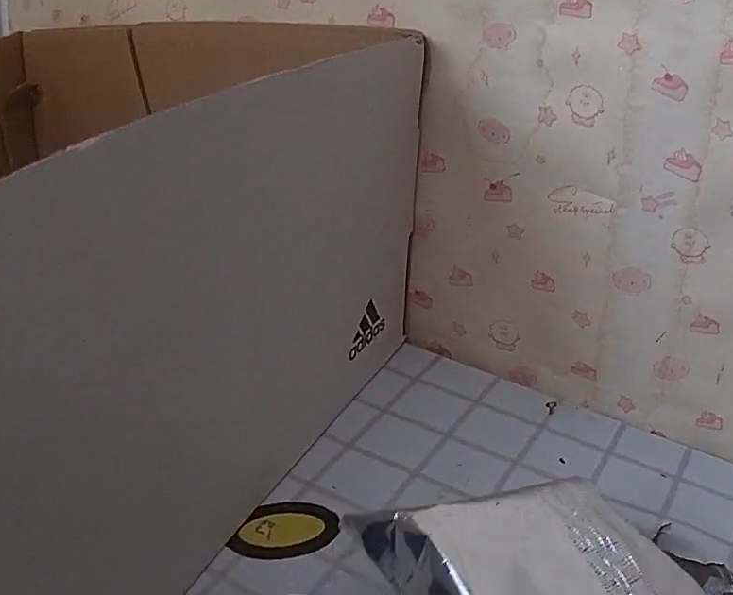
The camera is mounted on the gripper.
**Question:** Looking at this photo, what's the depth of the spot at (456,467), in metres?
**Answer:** 0.215

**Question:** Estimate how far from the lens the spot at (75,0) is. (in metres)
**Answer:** 0.302

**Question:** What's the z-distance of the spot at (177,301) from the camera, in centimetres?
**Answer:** 15.2

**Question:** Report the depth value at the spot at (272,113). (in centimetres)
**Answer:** 16.1

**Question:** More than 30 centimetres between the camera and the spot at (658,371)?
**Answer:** no

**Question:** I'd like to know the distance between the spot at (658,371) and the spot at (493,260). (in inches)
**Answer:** 2.7

